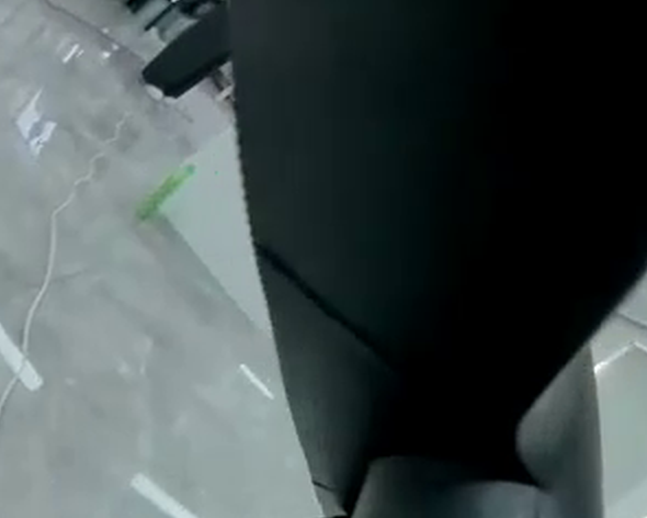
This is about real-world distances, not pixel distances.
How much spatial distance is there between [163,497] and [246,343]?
2.238ft

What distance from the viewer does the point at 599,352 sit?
2.795 metres

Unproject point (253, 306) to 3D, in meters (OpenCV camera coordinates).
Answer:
(-0.277, 0.176, 1.331)

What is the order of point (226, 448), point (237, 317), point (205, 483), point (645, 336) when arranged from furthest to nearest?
point (645, 336) > point (237, 317) > point (226, 448) > point (205, 483)

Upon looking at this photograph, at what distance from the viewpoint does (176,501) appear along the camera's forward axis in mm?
520

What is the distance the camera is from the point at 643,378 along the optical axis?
215.3 centimetres

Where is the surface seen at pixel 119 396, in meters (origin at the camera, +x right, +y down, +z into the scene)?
(-0.417, 0.239, 0.605)

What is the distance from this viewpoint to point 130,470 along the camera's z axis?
1.645 feet

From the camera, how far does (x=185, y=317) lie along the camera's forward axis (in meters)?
0.980

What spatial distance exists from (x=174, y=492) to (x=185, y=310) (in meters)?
0.553

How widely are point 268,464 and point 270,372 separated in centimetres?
40.9

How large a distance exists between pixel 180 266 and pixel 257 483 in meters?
0.729

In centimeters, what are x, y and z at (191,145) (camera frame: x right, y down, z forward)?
(-75.3, -65.5, 198.1)

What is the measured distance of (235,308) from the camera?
51.02 inches

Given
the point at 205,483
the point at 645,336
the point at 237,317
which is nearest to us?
the point at 205,483

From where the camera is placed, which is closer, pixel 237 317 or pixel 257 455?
pixel 257 455

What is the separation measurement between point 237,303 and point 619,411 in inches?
133.80

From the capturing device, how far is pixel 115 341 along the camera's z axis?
2.270 feet

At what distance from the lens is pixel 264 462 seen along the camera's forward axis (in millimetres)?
800

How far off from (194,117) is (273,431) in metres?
2.161

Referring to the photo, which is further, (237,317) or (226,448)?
(237,317)

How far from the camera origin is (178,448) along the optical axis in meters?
0.624

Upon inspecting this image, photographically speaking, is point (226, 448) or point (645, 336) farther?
point (645, 336)
